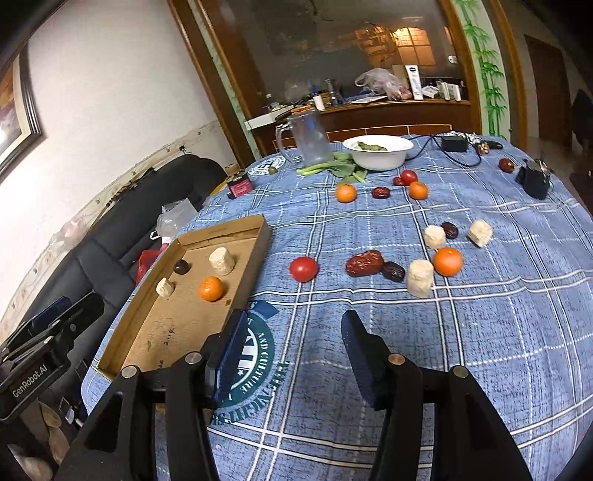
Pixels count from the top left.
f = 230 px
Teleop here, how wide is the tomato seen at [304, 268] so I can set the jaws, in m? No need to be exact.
0.03 meters, roughly.
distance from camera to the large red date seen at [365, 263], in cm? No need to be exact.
About 24 centimeters from the camera.
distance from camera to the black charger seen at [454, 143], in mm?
402 millimeters.
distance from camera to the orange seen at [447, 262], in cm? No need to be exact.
19 centimeters.
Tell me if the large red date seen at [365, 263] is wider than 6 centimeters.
No
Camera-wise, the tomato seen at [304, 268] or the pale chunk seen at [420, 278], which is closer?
The pale chunk is nearer the lens.
